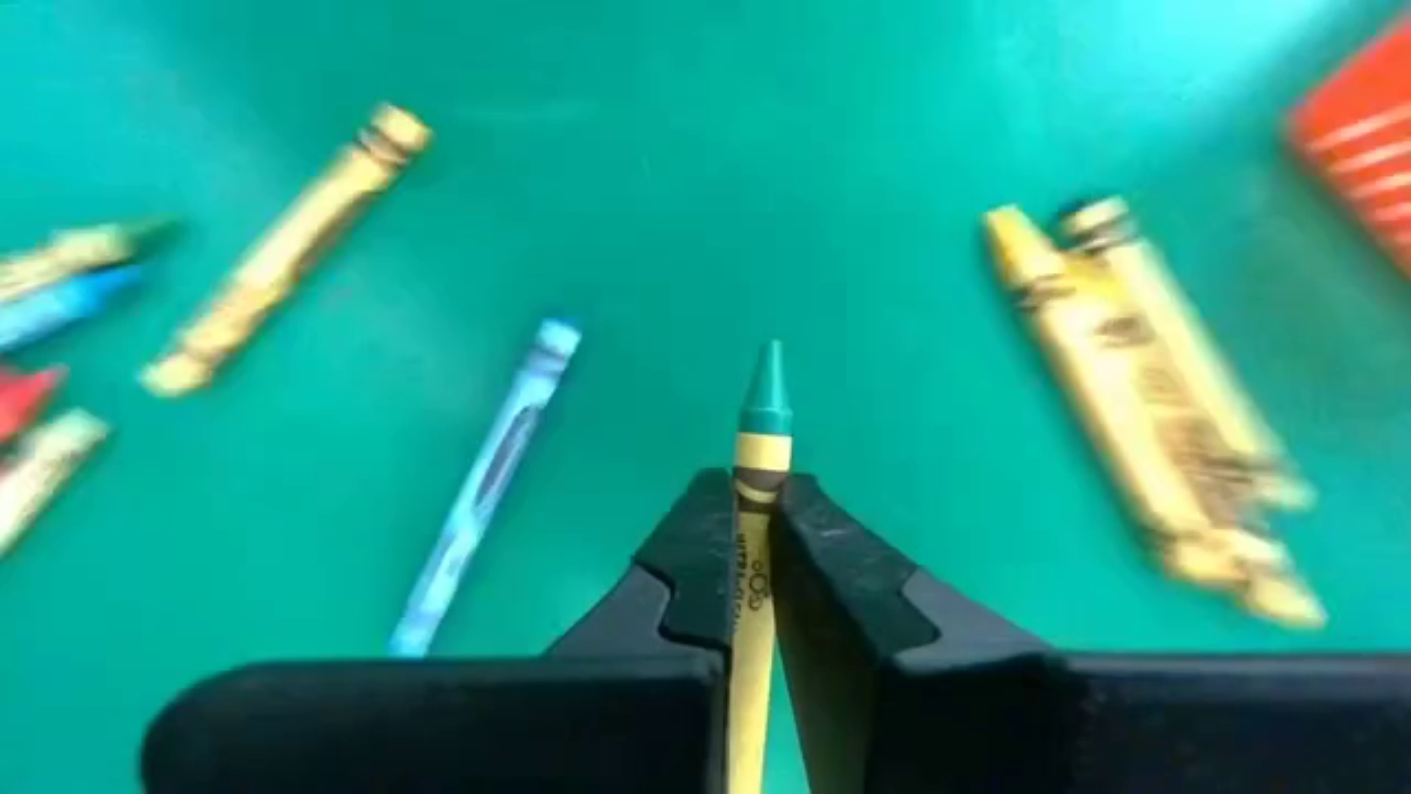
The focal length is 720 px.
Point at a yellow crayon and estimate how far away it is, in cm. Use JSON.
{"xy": [369, 164], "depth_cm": 16.1}
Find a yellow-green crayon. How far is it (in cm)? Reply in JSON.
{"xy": [766, 417], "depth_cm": 10.4}
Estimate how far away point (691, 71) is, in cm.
16.7
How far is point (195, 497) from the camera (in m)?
0.159
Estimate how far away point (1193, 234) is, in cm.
16.6
